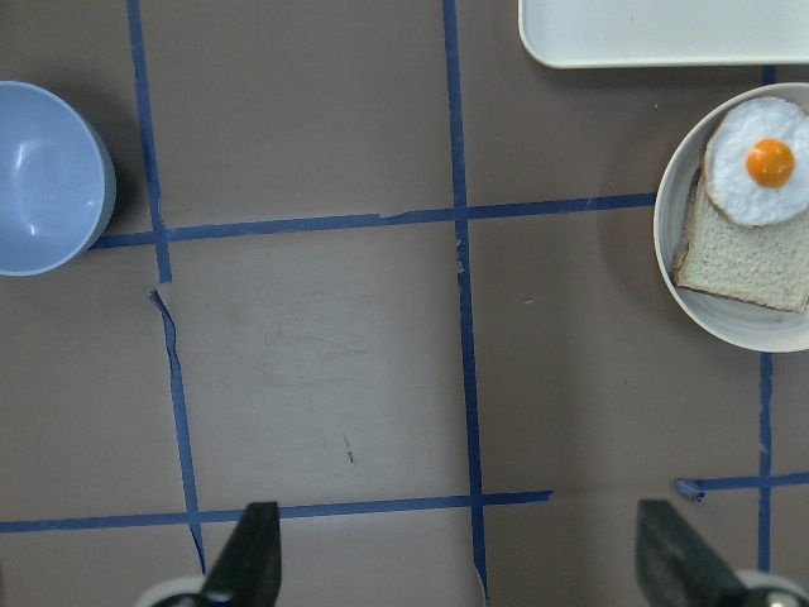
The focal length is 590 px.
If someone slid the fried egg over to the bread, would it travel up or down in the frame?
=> down
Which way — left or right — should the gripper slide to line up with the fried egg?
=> right
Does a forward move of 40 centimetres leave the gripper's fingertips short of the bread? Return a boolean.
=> false
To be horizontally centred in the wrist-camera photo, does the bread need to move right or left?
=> left
